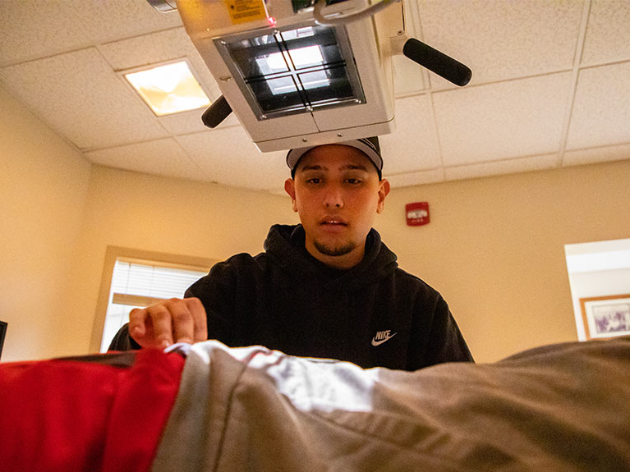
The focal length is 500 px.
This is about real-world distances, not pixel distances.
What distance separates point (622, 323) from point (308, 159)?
389 centimetres

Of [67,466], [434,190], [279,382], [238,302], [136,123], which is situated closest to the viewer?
[67,466]

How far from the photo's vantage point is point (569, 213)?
2785 mm

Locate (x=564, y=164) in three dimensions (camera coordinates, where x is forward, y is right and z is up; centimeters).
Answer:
(282, 142, 41)

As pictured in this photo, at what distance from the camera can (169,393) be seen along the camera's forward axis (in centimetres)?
32

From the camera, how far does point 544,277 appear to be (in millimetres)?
2699

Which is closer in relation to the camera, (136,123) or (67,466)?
(67,466)

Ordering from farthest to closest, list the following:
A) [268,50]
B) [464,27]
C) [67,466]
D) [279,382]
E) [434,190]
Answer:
[434,190]
[464,27]
[268,50]
[279,382]
[67,466]

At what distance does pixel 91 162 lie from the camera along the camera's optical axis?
290 centimetres

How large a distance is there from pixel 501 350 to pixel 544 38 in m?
1.56

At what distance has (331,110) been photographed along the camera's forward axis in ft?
3.06

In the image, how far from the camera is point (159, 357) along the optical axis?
34 cm

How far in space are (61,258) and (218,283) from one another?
6.05 ft

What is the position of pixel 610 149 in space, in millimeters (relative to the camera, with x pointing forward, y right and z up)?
(2664, 1596, 466)

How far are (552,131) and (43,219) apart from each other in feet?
8.49

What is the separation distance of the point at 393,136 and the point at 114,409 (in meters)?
2.42

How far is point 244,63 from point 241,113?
0.11m

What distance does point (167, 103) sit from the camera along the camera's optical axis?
2.37m

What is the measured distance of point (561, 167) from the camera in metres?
2.85

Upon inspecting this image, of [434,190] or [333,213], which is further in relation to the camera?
[434,190]

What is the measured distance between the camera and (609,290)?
166 inches

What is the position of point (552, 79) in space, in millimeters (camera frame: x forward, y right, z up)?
(2143, 1026, 678)
